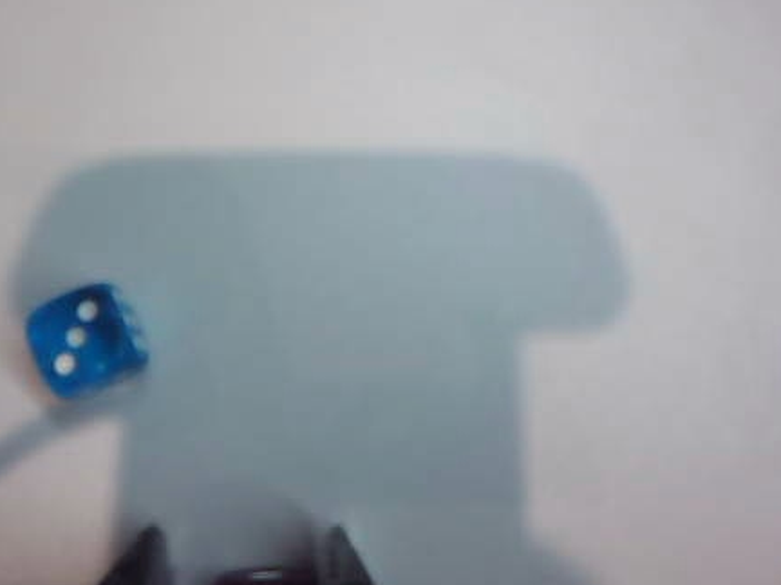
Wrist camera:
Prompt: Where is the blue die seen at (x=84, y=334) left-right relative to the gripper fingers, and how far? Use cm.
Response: 2.1 cm left.

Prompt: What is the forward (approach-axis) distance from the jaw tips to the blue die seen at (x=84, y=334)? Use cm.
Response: 1.7 cm.

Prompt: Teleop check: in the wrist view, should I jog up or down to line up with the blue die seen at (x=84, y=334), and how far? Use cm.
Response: 1.4 cm up.

